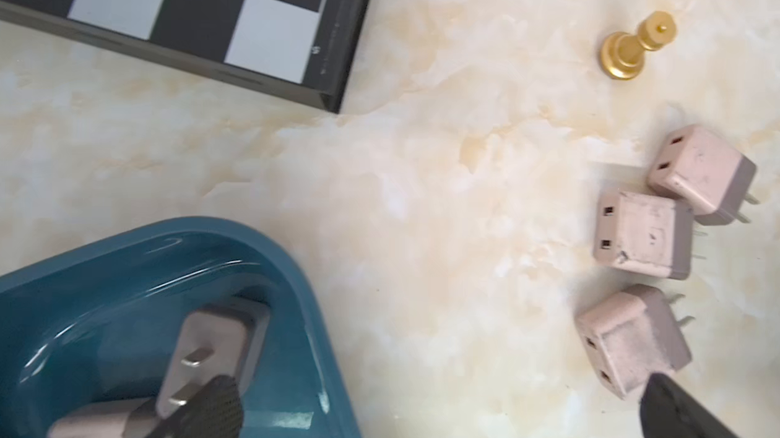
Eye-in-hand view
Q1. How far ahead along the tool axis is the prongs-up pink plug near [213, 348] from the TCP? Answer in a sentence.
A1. Ignoring sideways offset, the prongs-up pink plug near [213, 348] is ahead of the fingertips along the gripper's pointing direction by 5.9 cm.

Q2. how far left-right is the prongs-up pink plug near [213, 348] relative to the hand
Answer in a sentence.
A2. The lateral move that lines the hand up with the prongs-up pink plug near [213, 348] is 9.4 cm left.

